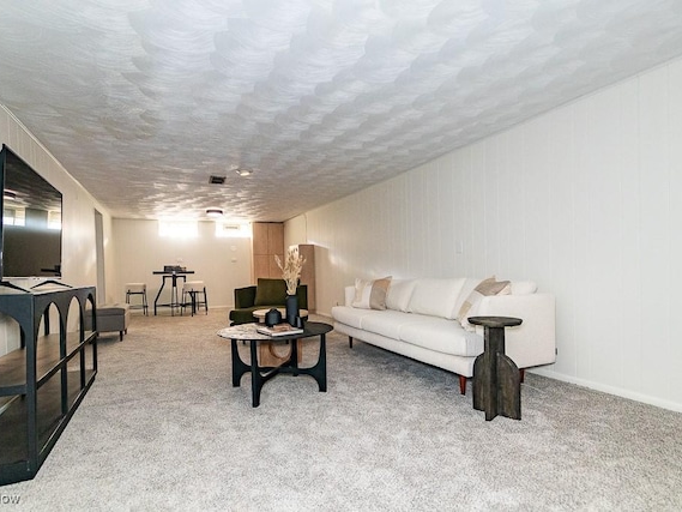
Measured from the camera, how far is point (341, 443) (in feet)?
7.63

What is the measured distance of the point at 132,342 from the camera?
18.7 ft

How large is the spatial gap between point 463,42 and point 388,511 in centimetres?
242

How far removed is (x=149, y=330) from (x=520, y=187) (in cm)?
598

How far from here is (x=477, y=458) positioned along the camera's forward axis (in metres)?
2.10

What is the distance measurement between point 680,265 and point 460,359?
1.53 meters

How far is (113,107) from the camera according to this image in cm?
313

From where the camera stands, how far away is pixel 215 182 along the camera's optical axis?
589 cm

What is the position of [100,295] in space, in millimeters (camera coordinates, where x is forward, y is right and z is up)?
(7827, -4581, -753)

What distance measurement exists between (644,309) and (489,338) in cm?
116

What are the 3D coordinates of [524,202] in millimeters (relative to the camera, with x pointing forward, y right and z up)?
(3819, 1680, 494)

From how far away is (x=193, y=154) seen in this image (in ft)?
14.6

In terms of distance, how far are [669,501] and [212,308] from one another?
31.8 ft

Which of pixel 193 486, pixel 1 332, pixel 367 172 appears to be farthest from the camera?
pixel 367 172

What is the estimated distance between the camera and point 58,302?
8.50ft

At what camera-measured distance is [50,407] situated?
2.83m

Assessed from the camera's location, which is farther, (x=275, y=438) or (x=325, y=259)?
(x=325, y=259)

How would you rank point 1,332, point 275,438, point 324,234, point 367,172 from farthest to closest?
point 324,234 → point 367,172 → point 1,332 → point 275,438

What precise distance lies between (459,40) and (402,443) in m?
2.29

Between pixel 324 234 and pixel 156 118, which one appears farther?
pixel 324 234

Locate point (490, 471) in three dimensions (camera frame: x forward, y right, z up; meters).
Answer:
(1.96, 0.71, -1.02)

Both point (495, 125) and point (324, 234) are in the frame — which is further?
point (324, 234)

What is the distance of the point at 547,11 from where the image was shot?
6.91 feet
